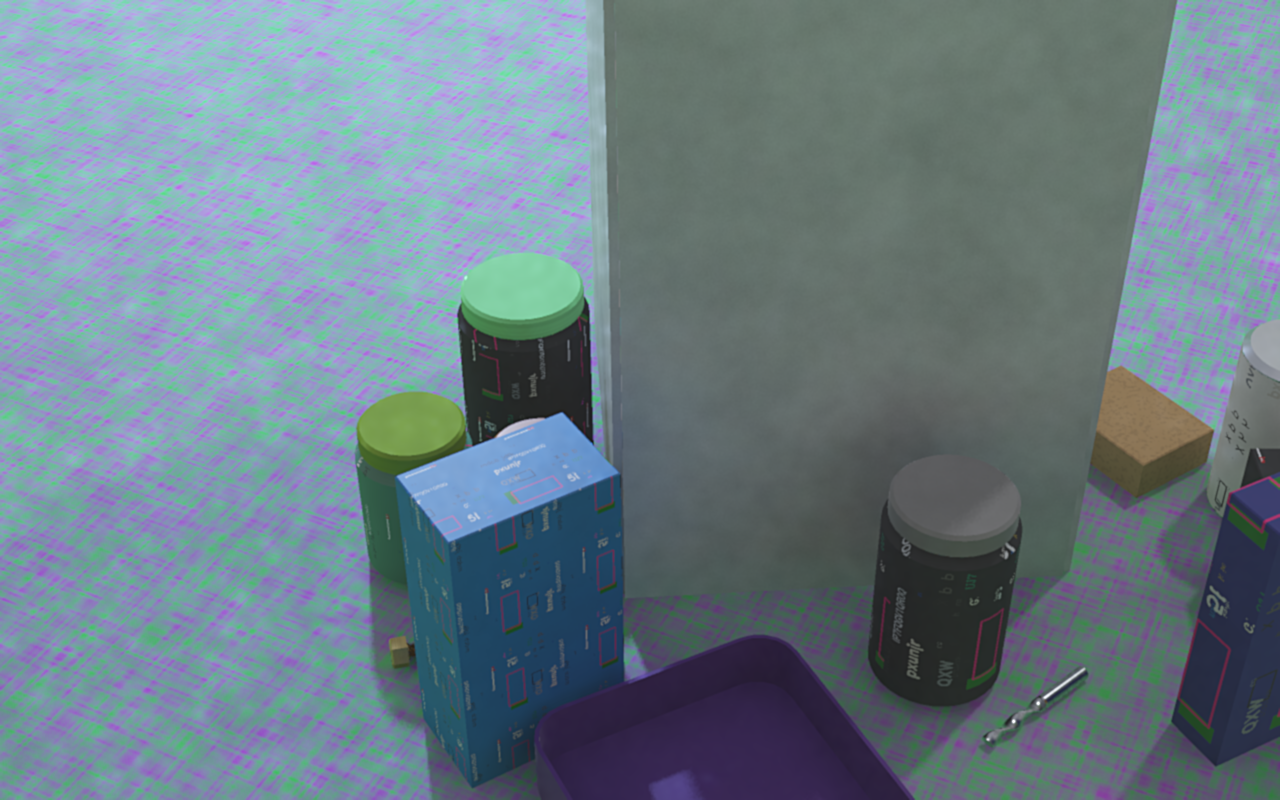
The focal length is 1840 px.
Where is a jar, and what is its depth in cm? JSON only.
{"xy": [944, 580], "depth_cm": 95.0}
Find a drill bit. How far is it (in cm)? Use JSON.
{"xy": [1038, 704], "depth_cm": 100.9}
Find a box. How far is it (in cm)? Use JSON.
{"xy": [1145, 435], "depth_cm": 115.5}
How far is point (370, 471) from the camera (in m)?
1.047
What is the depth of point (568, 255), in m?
1.370
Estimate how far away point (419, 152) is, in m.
1.489
